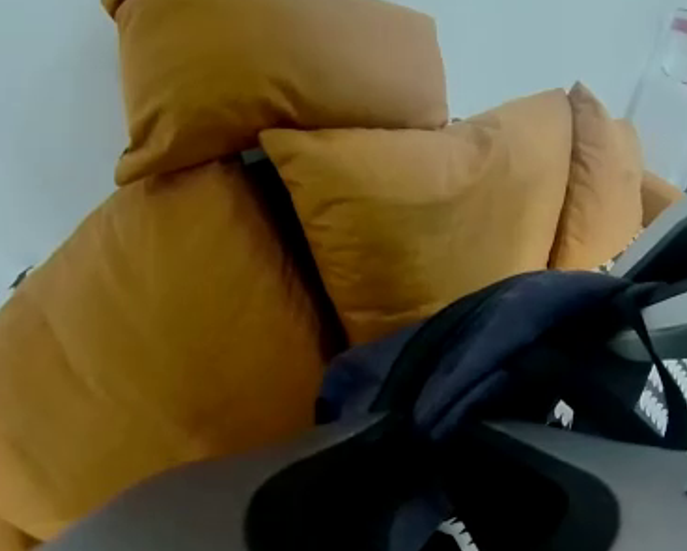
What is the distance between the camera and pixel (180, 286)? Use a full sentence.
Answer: Seen from the camera, pixel (180, 286) lies at a depth of 0.228 meters.
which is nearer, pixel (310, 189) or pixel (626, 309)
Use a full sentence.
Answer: Between pixel (310, 189) and pixel (626, 309), the one closer to the camera is pixel (626, 309).
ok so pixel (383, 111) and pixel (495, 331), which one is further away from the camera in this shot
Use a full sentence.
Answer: Between pixel (383, 111) and pixel (495, 331), the greater distance from the camera belongs to pixel (383, 111).
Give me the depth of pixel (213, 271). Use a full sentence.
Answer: From the viewpoint of this photo, pixel (213, 271) is 0.239 meters away.
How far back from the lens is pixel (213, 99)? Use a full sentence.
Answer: Along the camera's viewing axis, pixel (213, 99) is 0.179 meters out.
